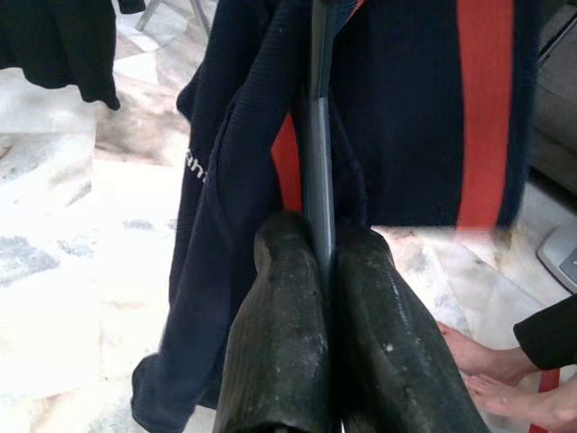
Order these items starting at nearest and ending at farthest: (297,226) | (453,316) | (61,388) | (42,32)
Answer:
1. (297,226)
2. (61,388)
3. (42,32)
4. (453,316)

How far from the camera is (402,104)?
0.10 meters

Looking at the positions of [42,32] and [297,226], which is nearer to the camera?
[297,226]

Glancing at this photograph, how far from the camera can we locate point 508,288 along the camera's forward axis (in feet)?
3.65

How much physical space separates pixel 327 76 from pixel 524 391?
102.7 cm

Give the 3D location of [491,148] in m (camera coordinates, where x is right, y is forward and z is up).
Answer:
(0.052, 0.094, 0.018)

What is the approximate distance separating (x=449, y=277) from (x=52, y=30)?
119.1 centimetres

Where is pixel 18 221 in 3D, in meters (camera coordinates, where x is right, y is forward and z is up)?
(-0.629, 0.830, -0.011)

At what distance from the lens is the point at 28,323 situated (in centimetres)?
73.0

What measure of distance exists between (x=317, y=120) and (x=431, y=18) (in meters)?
0.04

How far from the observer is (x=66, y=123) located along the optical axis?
1002mm

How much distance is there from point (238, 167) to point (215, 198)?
0.56 inches

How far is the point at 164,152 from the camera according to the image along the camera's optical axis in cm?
103.9

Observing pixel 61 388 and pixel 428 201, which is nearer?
pixel 428 201

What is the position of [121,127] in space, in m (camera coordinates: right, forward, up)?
(-0.493, 1.043, 0.256)

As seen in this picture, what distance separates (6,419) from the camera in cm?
64.6

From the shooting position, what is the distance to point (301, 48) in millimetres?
87

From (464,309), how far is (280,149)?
3.553ft

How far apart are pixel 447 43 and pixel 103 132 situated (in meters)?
1.11

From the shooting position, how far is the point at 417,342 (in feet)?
0.18

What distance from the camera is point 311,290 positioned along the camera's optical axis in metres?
0.06

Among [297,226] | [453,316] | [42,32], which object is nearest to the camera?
[297,226]

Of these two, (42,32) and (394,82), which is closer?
(394,82)
